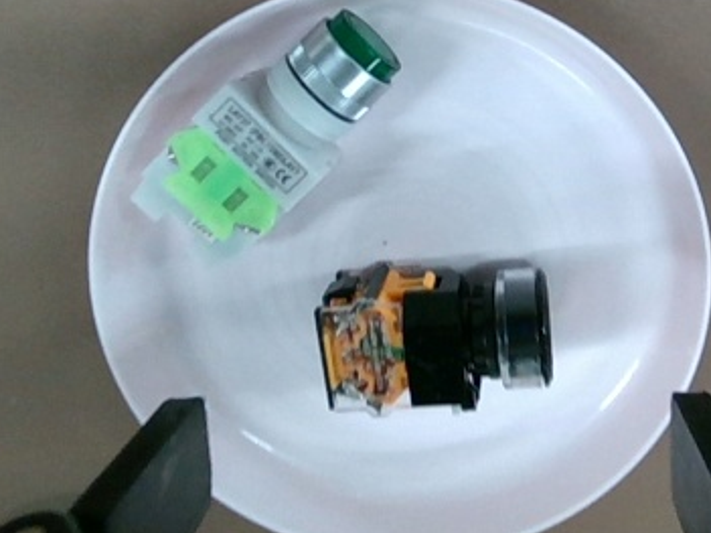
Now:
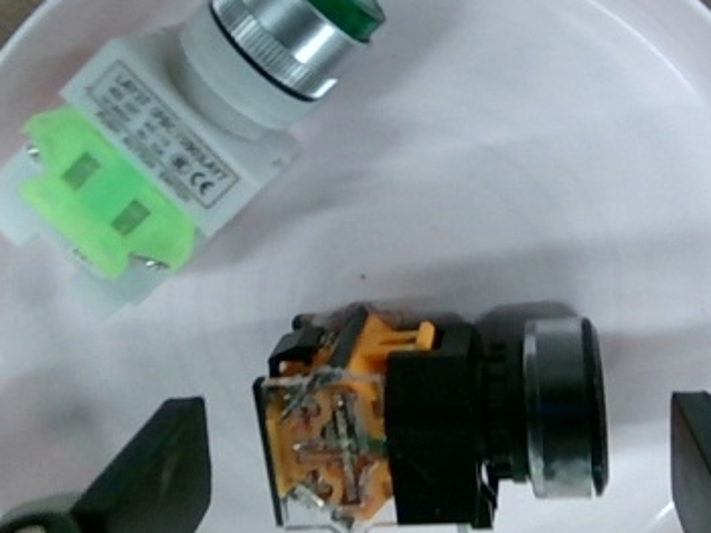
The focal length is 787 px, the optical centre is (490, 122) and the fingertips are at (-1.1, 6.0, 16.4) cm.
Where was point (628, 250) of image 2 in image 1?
[569, 222]
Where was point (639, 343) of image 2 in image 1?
[574, 284]
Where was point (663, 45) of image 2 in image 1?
[589, 82]
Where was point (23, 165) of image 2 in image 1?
[162, 165]
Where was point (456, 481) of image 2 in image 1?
[450, 375]
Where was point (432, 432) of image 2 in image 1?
[434, 344]
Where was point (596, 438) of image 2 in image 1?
[544, 347]
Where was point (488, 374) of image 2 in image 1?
[472, 305]
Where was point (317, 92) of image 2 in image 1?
[356, 116]
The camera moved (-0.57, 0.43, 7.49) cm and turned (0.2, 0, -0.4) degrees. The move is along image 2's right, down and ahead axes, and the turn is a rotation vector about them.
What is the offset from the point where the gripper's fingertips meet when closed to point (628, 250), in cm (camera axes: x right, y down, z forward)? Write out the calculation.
Match in image 1: (569, 222)
Lens distortion: small
With the camera's turn undone = (569, 222) rotated by (-0.2, 0, 0.4) degrees = (568, 225)
Parallax in x = 568 - 628 = -60 px
Pixels from centre = 568 - 490 = 78 px
Depth = (focal length * move right - pixels from centre * move ahead) / parallax = (787 * (-0.57) - 78 * 7.49) / (-60) = (-448.59 - 584.22) / (-60) = -1032.81 / (-60) = 17.2 cm
Right of the camera = (x - centre x) * depth / focal length = (628 - 490) * 17.2 / 787 = 3.0 cm
Down from the camera = (y - centre y) * depth / focal length = (250 - 122) * 17.2 / 787 = 2.8 cm
Offset = (right, down, depth) - fingertips = (3.0, 2.8, 17.2) - (-1.1, 6.0, 16.4) = (4.1, -3.2, 0.8) cm
Between the fingers? no
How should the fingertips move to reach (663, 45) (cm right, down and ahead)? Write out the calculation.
Match in image 1: (589, 82)
Lens distortion: small
With the camera's turn undone = (589, 82) rotated by (-0.2, 0, 0.4) degrees = (589, 85)
Parallax in x = 589 - 663 = -74 px
Pixels from centre = 589 - 490 = 99 px
Depth = (focal length * move right - pixels from centre * move ahead) / parallax = (787 * (-0.57) - 99 * 7.49) / (-74) = (-448.59 - 741.51) / (-74) = -1190.1 / (-74) = 16.1 cm
Right of the camera = (x - centre x) * depth / focal length = (663 - 490) * 16.1 / 787 = 3.5 cm
Down from the camera = (y - centre y) * depth / focal length = (45 - 122) * 16.1 / 787 = -1.6 cm
Offset = (right, down, depth) - fingertips = (3.5, -1.6, 16.1) - (-1.1, 6.0, 16.4) = (4.6, -7.6, -0.3) cm
Between the fingers? no
